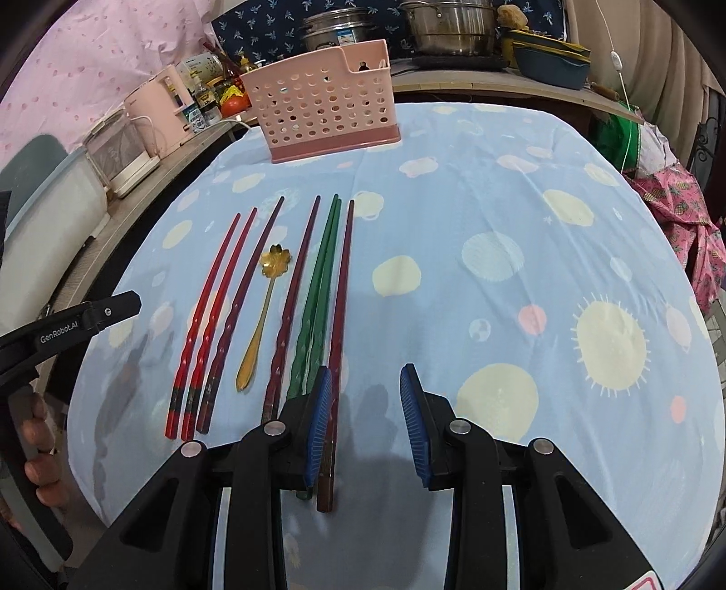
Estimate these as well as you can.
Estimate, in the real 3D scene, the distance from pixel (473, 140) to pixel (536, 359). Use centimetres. 28.7 centimetres
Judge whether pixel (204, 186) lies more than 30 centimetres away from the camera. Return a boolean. true
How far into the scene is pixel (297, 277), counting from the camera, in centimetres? 20.6 centimetres
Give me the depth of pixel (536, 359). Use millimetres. 136 millimetres
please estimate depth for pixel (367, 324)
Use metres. 0.173 metres
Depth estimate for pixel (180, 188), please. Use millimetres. 435 millimetres
